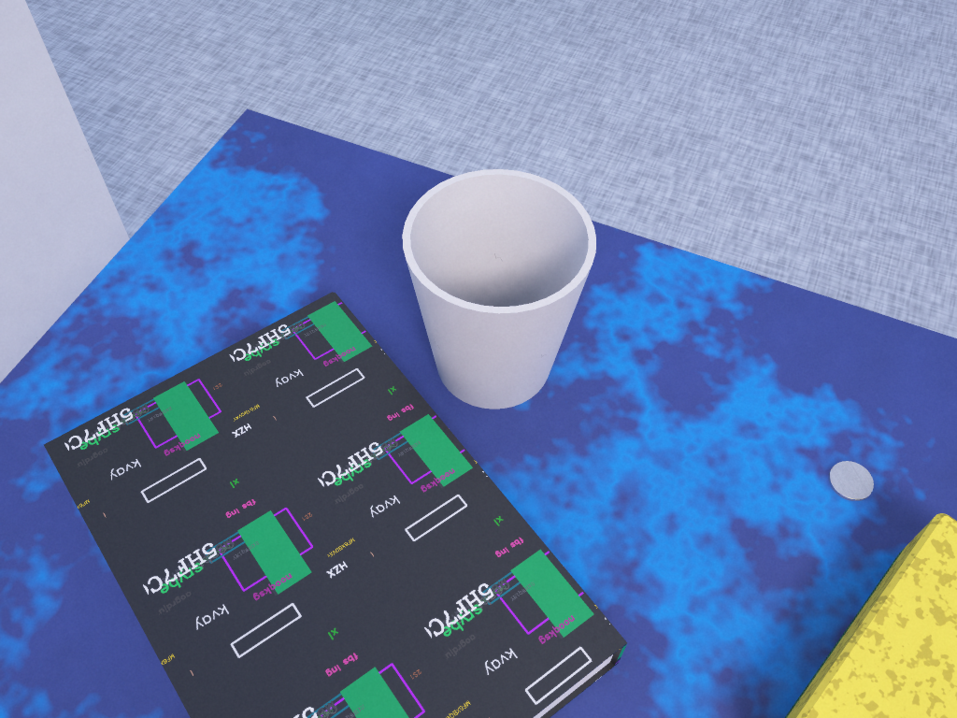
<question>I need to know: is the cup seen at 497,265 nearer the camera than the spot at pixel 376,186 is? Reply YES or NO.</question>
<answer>YES</answer>
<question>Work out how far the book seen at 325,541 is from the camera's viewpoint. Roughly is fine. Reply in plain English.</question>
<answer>It's roughly 13 in from the lens.</answer>
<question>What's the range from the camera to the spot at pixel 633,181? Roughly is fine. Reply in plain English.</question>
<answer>That's 55 in.</answer>
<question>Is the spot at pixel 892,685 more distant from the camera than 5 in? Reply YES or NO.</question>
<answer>YES</answer>
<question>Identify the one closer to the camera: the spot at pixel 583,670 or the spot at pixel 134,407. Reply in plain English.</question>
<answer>Closer: the spot at pixel 583,670</answer>
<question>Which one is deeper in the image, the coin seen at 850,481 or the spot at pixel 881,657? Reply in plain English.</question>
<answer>The coin seen at 850,481 is more distant.</answer>
